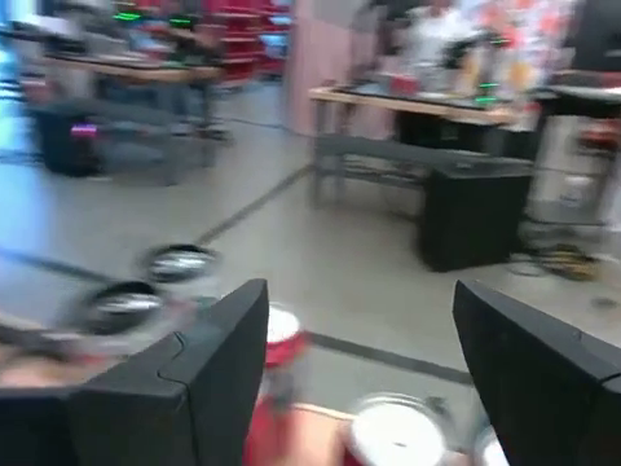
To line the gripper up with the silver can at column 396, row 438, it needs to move 23 millimetres right.
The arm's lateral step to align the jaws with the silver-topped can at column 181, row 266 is 119 millimetres left.
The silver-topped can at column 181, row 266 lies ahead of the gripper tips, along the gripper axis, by 175 millimetres.
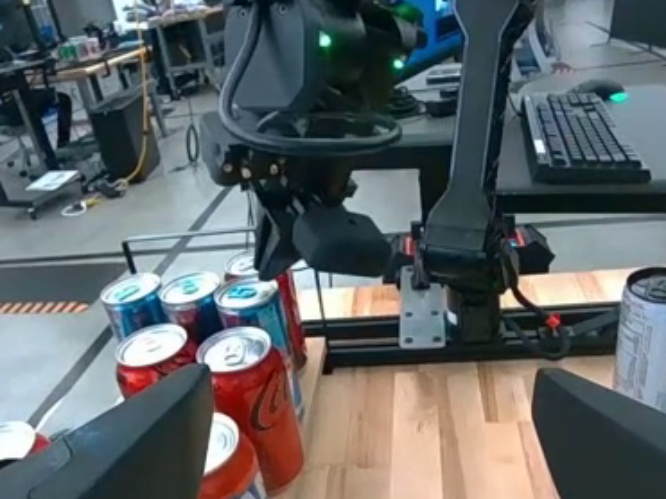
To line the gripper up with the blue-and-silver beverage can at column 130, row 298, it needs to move 173 millimetres left.
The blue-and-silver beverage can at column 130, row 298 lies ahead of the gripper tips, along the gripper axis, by 361 millimetres.
